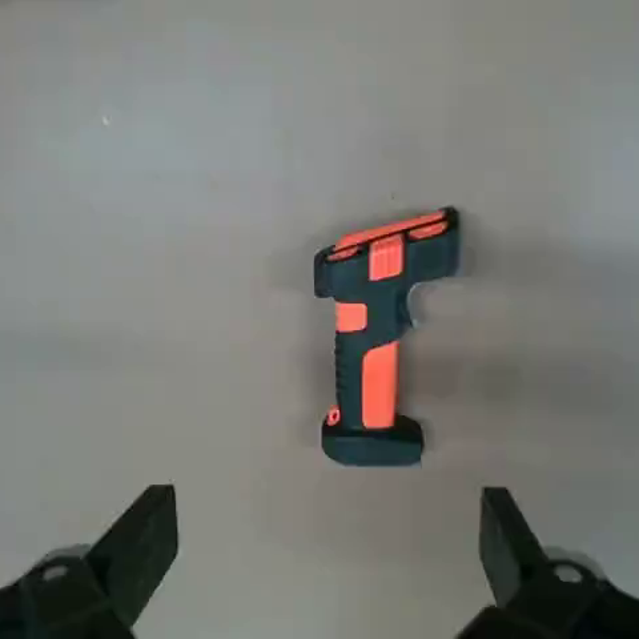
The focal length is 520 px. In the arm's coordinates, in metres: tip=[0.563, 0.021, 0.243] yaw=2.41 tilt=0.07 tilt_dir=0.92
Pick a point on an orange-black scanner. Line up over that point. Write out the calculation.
Orange-black scanner: pixel (377, 333)
Going straight down, the gripper lands at: (350, 342)
Gap right in the image ≈ 0.018 m
Gap up in the image ≈ 0.007 m
Image right, in the arm's axes = (cos(yaw), sin(yaw)) = (cos(2.41), sin(2.41)) = (-0.744, 0.668)
Image up, in the arm's axes = (-sin(yaw), cos(yaw)) = (-0.668, -0.744)
Move = gap right × image right + gap up × image up = 0.018 × (-0.744, 0.668) + 0.007 × (-0.668, -0.744) = (-0.018, 0.007) m
Target = tip + move = (0.563, 0.021) + (-0.018, 0.007) = (0.545, 0.028) m
Distance to move = √((-0.018)² + 0.007²) = 0.019 m
Lined up before moving (within 0.02 m)? 0.019 < 0.02, so yes
